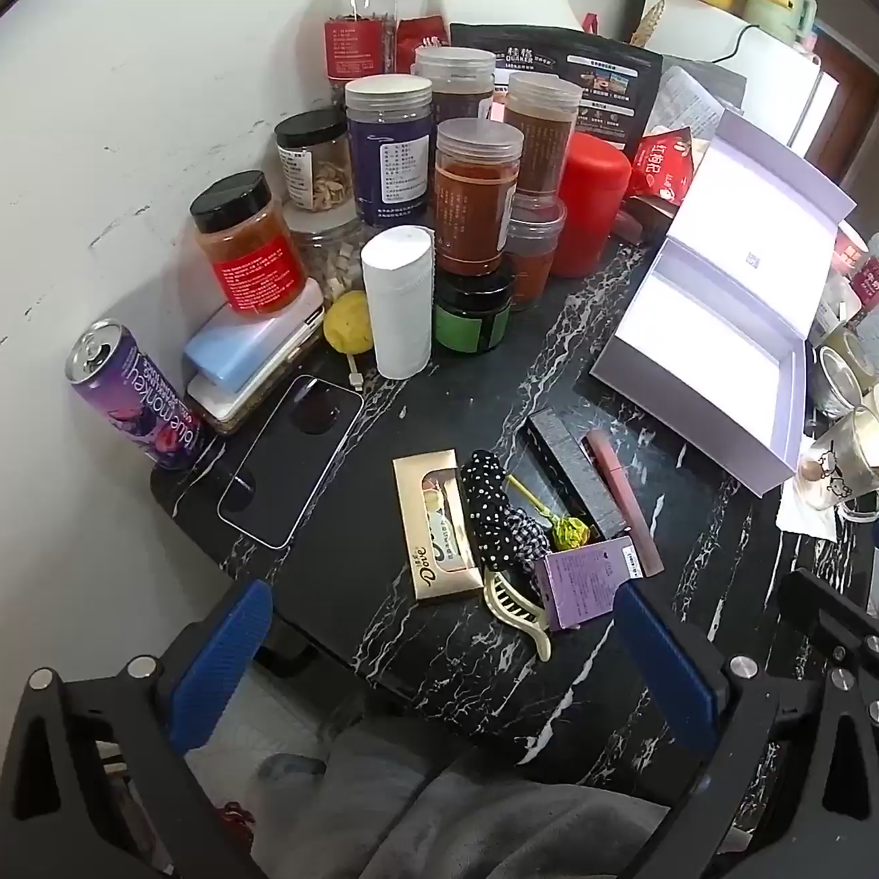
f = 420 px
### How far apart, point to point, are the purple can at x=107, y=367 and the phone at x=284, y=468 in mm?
About 161mm.

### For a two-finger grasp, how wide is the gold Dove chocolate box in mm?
About 41mm.

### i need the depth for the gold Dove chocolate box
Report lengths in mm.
About 268mm.

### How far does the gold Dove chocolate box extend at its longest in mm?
About 97mm.

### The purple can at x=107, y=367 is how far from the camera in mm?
About 194mm.

